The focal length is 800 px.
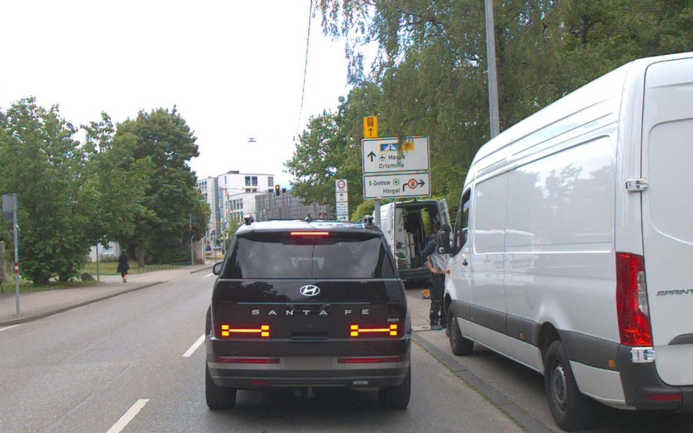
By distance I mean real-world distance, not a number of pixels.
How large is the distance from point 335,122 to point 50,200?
3637cm

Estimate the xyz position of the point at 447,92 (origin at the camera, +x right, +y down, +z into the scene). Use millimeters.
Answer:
(2676, -3120, 21600)

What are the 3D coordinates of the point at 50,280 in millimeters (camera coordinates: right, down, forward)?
(-12598, 2592, 33672)

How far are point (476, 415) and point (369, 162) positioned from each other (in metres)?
17.4

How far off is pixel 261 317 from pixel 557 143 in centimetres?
281

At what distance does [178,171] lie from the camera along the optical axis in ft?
195

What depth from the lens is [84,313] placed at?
2130 centimetres

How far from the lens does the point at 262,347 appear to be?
6.59 metres

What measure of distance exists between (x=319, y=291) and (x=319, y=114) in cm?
5742

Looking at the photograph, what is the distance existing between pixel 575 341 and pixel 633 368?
949 mm

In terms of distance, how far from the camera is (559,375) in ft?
22.2

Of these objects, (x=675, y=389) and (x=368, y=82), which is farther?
(x=368, y=82)

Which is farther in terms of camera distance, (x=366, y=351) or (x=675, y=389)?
(x=366, y=351)

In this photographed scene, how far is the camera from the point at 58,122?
3243 cm

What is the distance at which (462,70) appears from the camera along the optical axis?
20.4 m

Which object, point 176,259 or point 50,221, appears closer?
point 50,221

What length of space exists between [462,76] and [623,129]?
15.4m

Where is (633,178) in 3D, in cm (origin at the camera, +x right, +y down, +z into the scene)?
(183, -23, 523)

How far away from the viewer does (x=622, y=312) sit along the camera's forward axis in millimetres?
5368

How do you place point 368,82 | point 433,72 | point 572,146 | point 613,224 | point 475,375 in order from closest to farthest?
point 613,224, point 572,146, point 475,375, point 433,72, point 368,82

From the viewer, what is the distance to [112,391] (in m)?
8.22

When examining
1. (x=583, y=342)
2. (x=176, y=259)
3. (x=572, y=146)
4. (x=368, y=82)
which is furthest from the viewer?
(x=176, y=259)

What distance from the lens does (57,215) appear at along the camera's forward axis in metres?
33.6
